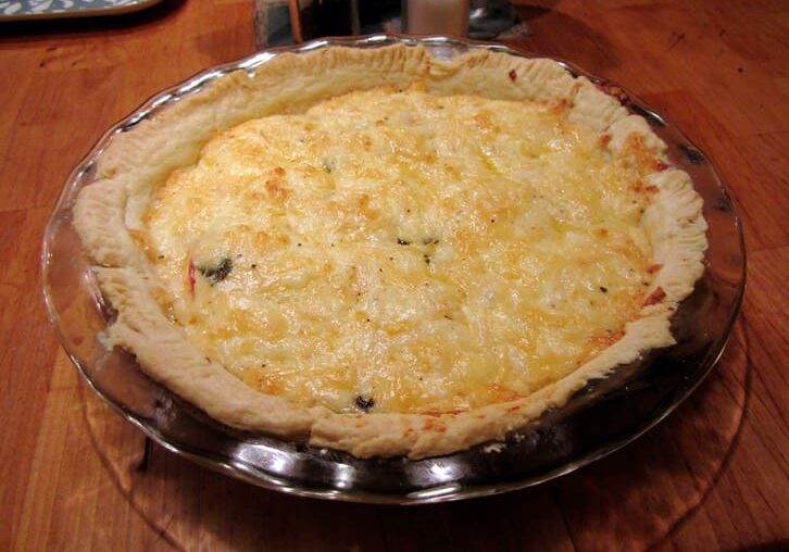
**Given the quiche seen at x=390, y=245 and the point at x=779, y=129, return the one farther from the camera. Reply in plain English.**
Measured from the camera, the farther of the quiche seen at x=390, y=245 and the point at x=779, y=129 is the point at x=779, y=129.

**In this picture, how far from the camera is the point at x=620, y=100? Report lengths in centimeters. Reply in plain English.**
The point at x=620, y=100 lies at roughly 39.9 centimeters from the camera.

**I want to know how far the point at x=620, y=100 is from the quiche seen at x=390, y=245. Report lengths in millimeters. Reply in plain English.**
From the point at x=620, y=100 to the quiche seen at x=390, y=245 it is 129 millimeters.

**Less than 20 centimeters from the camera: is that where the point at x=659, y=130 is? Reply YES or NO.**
NO

